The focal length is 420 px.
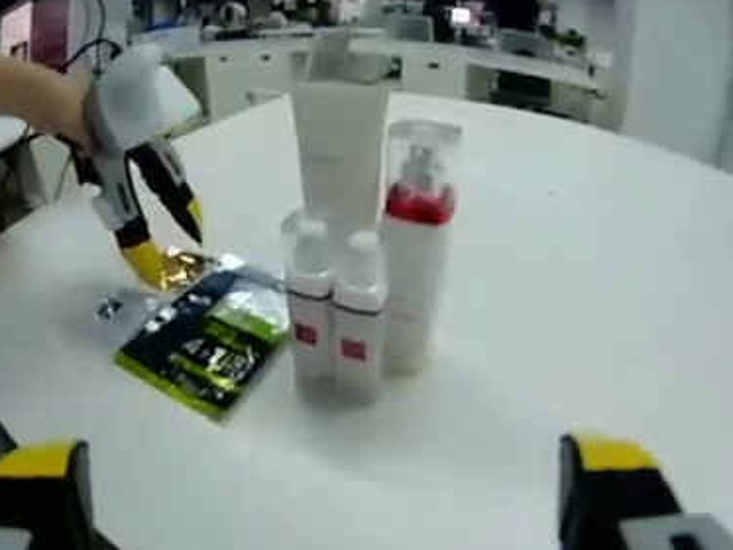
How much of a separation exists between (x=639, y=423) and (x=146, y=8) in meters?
6.230

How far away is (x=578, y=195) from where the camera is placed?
21.77 inches

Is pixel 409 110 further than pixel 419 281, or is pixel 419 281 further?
pixel 409 110

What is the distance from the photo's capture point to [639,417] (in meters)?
0.242

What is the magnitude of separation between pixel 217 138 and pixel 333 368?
2.102 ft

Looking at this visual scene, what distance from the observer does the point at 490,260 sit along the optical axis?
407 mm

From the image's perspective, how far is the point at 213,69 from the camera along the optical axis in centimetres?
264.9

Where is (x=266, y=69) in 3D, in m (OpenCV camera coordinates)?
(-0.653, -1.390, 2.481)

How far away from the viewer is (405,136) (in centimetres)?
21.2

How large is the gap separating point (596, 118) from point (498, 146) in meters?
2.595

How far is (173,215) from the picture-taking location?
1.209ft

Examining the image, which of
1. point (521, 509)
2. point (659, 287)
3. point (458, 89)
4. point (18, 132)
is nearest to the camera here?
point (521, 509)

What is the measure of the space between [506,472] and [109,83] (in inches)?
14.90

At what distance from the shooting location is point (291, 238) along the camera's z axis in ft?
0.711

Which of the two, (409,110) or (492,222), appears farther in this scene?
(409,110)

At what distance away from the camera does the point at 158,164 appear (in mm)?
335

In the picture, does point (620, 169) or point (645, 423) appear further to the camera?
point (620, 169)

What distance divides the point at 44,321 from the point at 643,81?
2.860m

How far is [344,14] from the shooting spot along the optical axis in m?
4.641

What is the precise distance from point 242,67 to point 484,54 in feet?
5.702

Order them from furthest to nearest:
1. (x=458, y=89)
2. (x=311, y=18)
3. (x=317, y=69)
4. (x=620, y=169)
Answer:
1. (x=311, y=18)
2. (x=458, y=89)
3. (x=317, y=69)
4. (x=620, y=169)

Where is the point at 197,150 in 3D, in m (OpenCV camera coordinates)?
(-0.304, -0.227, 0.680)

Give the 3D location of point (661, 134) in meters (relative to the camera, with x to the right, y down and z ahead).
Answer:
(1.925, -0.863, 2.039)
